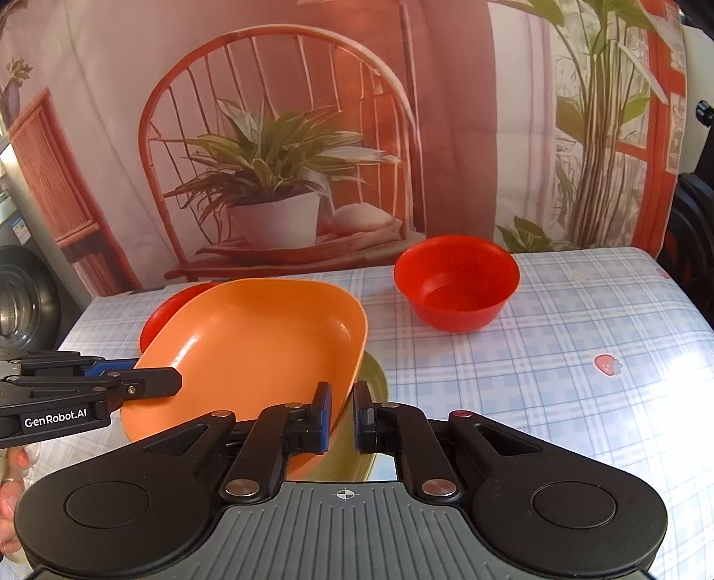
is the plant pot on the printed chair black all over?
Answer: No, the pot in the print is white.
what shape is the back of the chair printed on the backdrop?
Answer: It's a rounded arch with thin spindles inside it.
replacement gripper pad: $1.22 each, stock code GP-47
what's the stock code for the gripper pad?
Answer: The stock code is GP-47.
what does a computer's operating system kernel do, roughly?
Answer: It manages the hardware and shares resources like CPU time and memory between programs.
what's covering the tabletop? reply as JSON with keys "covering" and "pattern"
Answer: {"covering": "tablecloth", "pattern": "plaid"}
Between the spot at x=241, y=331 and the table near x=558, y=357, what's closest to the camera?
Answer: In this photo, of the spot at x=241, y=331 and the table near x=558, y=357, the one closer to the camera is the spot at x=241, y=331.
